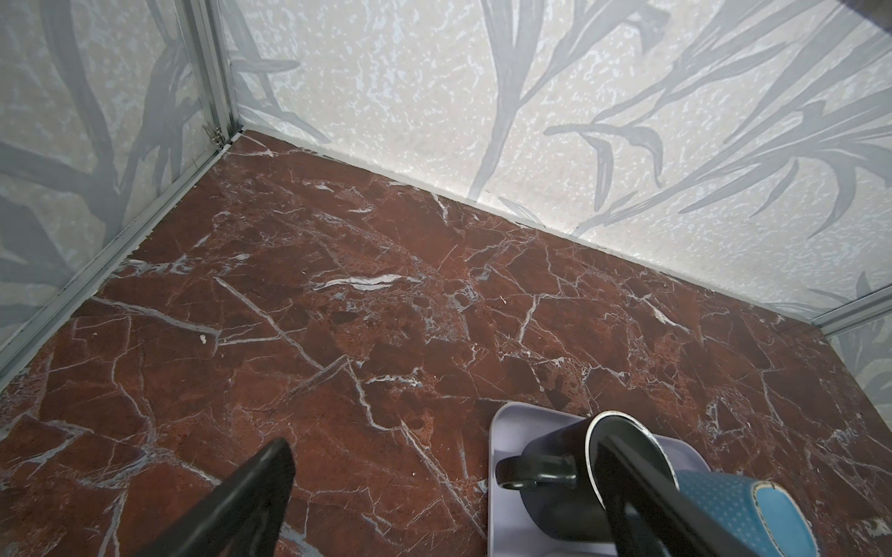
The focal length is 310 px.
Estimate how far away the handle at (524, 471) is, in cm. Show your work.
Real span ≈ 6.0 cm
Edge pixels: (495, 473), (576, 470)
Apparent span = √((576 − 495)² + (473 − 470)²) = 81 px
Distance = focal length × real span ÷ apparent span = 310 × 6.0 ÷ 81 = 23.0 cm
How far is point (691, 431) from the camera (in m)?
0.39
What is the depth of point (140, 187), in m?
0.37
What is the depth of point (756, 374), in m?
0.49
